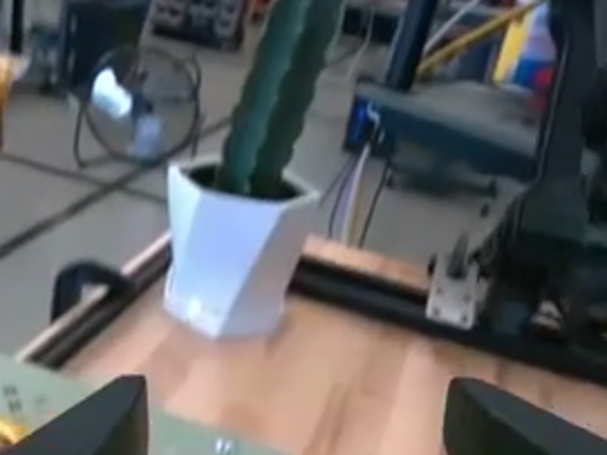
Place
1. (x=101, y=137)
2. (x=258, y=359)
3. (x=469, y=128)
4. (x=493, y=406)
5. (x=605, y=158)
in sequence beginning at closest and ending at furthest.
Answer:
(x=493, y=406) → (x=605, y=158) → (x=258, y=359) → (x=469, y=128) → (x=101, y=137)

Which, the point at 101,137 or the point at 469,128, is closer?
the point at 469,128

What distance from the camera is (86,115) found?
3531mm

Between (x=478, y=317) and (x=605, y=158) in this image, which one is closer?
(x=605, y=158)

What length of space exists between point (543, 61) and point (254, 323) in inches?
38.62

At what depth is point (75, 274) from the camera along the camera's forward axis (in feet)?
2.262

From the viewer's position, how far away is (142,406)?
0.096 meters

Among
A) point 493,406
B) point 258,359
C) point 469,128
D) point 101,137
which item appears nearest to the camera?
point 493,406

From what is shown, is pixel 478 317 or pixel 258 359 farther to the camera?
pixel 478 317

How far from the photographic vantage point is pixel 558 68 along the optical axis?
75.5cm

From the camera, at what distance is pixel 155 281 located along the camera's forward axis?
757 millimetres

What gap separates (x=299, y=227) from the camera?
68.4 centimetres

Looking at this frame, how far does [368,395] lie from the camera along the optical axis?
65.0 cm

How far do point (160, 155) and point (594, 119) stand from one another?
10.577 ft

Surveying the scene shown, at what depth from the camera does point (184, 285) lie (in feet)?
2.262

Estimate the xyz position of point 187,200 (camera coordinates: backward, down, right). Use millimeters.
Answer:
(-662, -24, -108)

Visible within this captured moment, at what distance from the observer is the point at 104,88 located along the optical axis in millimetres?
3407

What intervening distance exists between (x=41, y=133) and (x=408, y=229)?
191.6 centimetres

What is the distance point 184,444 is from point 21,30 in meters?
4.555

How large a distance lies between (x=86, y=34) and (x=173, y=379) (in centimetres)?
385.2

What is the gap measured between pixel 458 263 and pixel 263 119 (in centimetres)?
37.8

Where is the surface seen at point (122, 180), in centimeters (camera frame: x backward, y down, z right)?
(-334.9, -21.6, -85.3)

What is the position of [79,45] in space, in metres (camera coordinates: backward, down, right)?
(-4.097, -1.027, -1.281)
